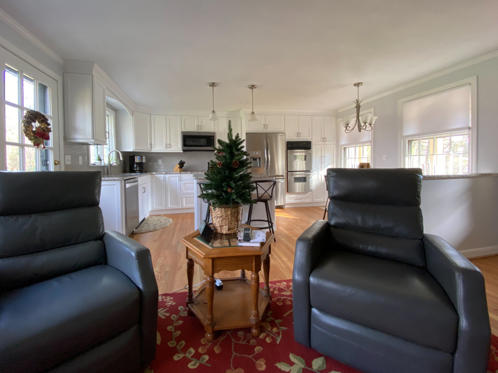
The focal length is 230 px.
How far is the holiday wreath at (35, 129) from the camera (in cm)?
224.4
